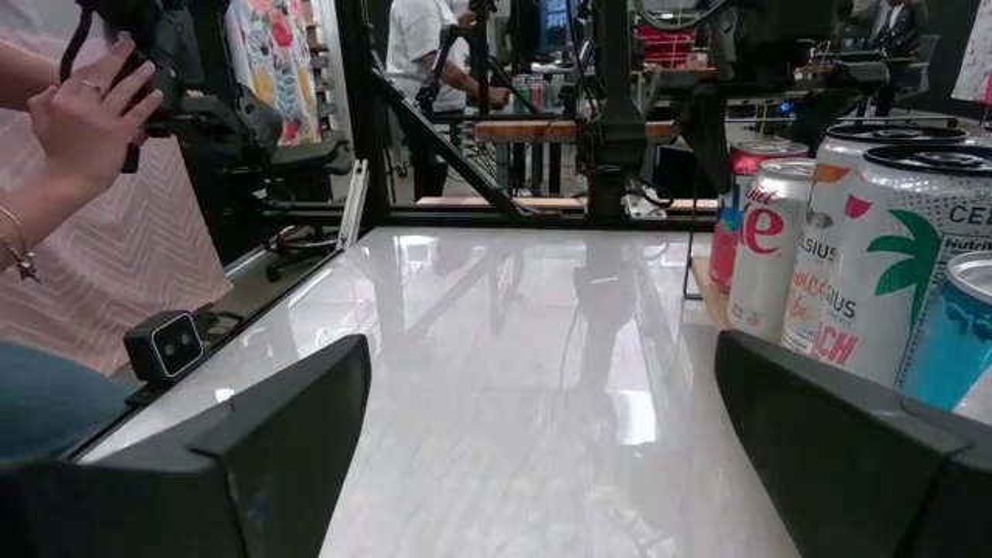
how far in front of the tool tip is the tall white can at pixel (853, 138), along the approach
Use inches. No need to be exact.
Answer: 6 inches
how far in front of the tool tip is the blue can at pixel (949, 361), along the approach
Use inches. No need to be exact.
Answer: 1 inch
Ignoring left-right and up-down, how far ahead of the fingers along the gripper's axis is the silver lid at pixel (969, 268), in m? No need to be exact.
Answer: 0.04 meters
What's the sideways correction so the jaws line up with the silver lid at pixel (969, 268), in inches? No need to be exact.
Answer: 5 inches right
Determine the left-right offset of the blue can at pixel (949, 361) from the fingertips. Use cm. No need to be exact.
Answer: 12 centimeters right
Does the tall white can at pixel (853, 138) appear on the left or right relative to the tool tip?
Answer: right
